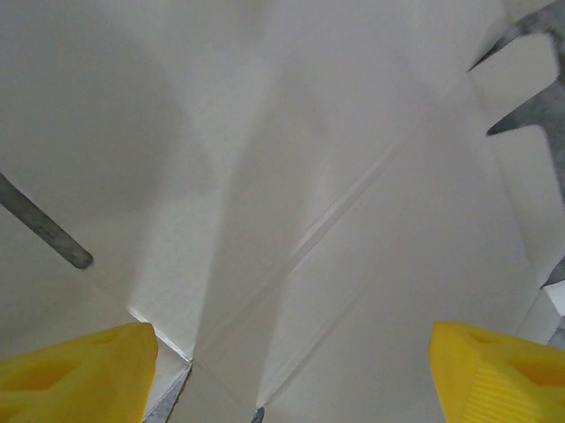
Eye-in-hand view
**Of the two, the point at 95,226 and the point at 376,284, which one is farther back? Return JSON.**
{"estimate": "point at 376,284"}

**Which has the lower depth value, the point at 409,218 or the point at 142,149? Return JSON.**
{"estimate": "point at 142,149"}

**please estimate depth for the point at 38,86
(Unit: m) Return JSON.**
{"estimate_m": 0.095}

